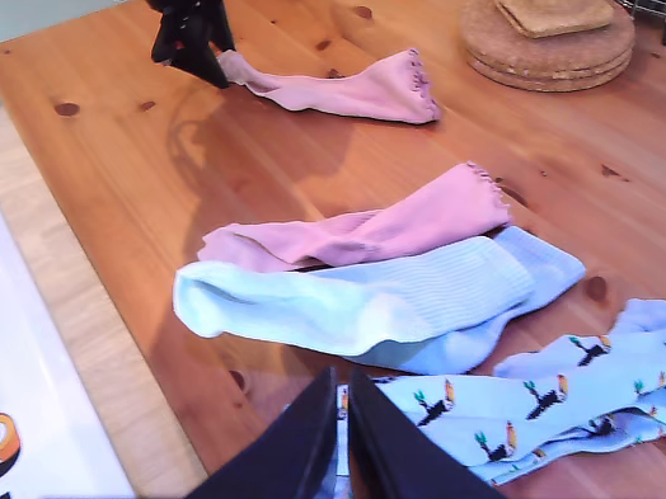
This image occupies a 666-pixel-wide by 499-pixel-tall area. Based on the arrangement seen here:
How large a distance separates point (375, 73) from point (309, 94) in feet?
0.227

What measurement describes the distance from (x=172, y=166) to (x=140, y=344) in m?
0.197

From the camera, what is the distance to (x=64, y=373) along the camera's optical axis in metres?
0.377

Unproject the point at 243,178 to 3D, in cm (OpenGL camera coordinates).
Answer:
(-8.1, 6.5, -52.4)

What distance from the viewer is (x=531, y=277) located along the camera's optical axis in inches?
15.84

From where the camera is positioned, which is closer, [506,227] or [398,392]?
[398,392]

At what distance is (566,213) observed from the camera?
473mm

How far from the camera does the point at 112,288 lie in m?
0.444

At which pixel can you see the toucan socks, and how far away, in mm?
(578, 401), 320 mm

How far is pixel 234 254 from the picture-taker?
0.424m

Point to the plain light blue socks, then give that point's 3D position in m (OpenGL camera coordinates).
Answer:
[375, 306], at (0.025, -0.034, -0.343)

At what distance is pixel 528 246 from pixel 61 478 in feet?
1.128

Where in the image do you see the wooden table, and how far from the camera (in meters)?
(109, 161), 0.551 meters

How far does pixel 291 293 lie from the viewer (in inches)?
13.15

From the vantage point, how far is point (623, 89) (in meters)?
0.588

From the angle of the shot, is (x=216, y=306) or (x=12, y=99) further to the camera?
(x=12, y=99)

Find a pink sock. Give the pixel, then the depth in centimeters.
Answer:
[362,229], 44.0 centimeters

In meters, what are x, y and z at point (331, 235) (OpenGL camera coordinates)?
(-0.001, 0.011, -0.441)

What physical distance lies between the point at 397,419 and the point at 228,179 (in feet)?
1.462

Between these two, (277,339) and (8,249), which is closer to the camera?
(277,339)

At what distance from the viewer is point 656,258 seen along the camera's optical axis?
1.432ft
